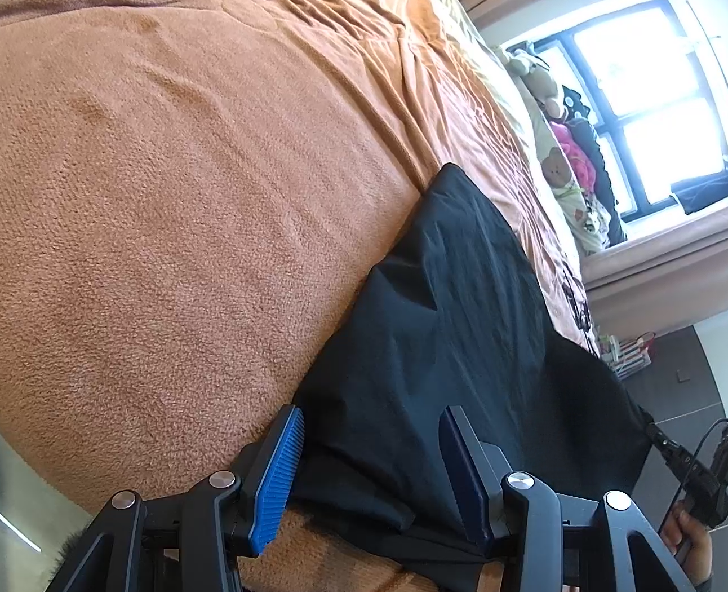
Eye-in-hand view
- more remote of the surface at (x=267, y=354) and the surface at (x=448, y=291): The surface at (x=448, y=291).
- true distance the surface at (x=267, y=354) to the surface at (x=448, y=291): 4.5 inches.
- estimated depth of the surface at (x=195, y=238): 4.1 inches.
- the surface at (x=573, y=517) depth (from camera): 2.2 inches.
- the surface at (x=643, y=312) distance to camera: 60.3 inches.
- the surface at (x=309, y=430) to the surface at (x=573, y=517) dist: 3.3 inches.
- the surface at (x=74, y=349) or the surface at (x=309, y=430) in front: The surface at (x=74, y=349).
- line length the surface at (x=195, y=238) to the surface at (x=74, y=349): 2.1 inches.
